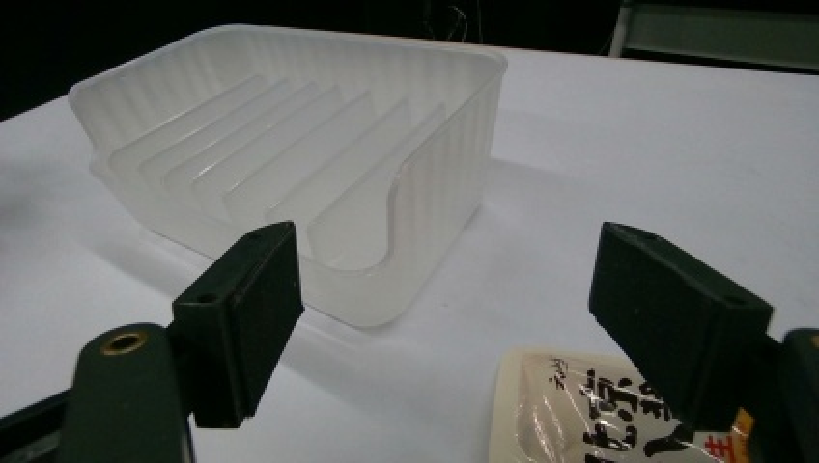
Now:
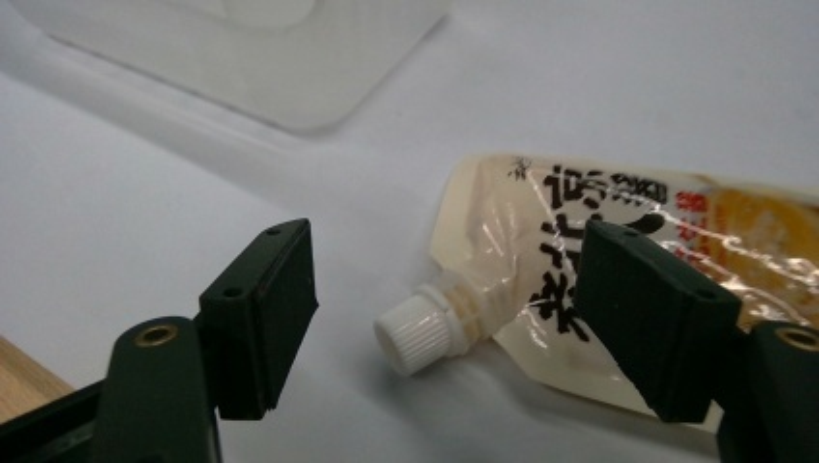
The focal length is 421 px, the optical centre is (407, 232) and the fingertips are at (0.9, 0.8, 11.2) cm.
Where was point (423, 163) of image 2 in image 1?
[472, 358]
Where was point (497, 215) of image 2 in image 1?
[543, 423]
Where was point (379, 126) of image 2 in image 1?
[430, 319]
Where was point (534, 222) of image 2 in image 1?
[576, 434]
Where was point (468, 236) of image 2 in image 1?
[520, 443]
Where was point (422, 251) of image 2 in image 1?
[478, 453]
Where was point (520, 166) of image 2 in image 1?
[558, 372]
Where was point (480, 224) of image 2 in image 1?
[530, 431]
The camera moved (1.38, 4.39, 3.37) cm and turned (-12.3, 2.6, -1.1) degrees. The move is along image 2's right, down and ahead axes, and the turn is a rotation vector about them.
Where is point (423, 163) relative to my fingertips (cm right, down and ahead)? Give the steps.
Same point in image 1: (472, 358)
Lens distortion: small
With the camera's turn undone = (472, 358) rotated by (12.3, -2.6, 1.1) degrees = (449, 265)
Disparity in y = 265 − 163 = 102 px
Pixels from centre = 265 − 232 = 33 px
Depth = (focal length × move down − pixels from centre × move ahead) / disparity = (421 × 4.39 − 33 × 3.37) / 102 = (1848.19 − 111.21) / 102 = 1736.98 / 102 = 17.0 cm
Right of the camera = (x − centre x) × depth / focal length = (423 − 407) × 17.0 / 421 = 0.6 cm
Down from the camera = (y − centre y) × depth / focal length = (163 − 232) × 17.0 / 421 = -2.8 cm
From the fingertips = (right, down, depth) − fingertips = (0.6, -2.8, 17.0) − (0.9, 0.8, 11.2) = (-0.3, -3.6, 5.8) cm
Is that point where the fingertips would close? no
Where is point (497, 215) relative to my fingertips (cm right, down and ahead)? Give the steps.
Same point in image 1: (543, 423)
Lens distortion: small
With the camera's turn undone = (543, 423) rotated by (12.3, -2.6, 1.1) degrees = (511, 323)
Disparity in y = 323 − 215 = 108 px
Pixels from centre = 323 − 232 = 91 px
Depth = (focal length × move down − pixels from centre × move ahead) / disparity = (421 × 4.39 − 91 × 3.37) / 108 = (1848.19 − 306.67) / 108 = 1541.52 / 108 = 14.3 cm
Right of the camera = (x − centre x) × depth / focal length = (497 − 407) × 14.3 / 421 = 3.1 cm
Down from the camera = (y − centre y) × depth / focal length = (215 − 232) × 14.3 / 421 = -0.6 cm
From the fingertips = (right, down, depth) − fingertips = (3.1, -0.6, 14.3) − (0.9, 0.8, 11.2) = (2.2, -1.4, 3.1) cm
Is that point where the fingertips would close? no
